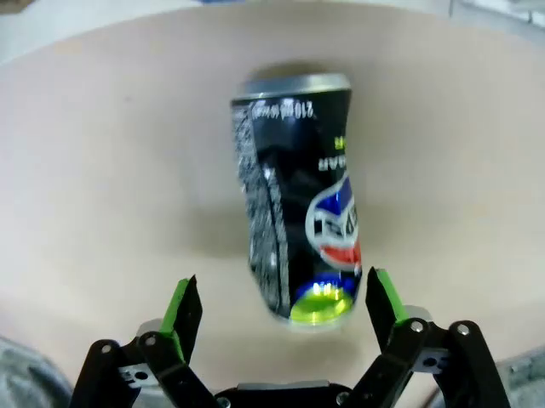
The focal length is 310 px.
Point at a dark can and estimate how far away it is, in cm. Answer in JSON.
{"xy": [288, 119], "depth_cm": 10.6}
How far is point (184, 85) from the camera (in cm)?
14.5
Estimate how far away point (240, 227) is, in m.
0.174
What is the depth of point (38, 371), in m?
0.268
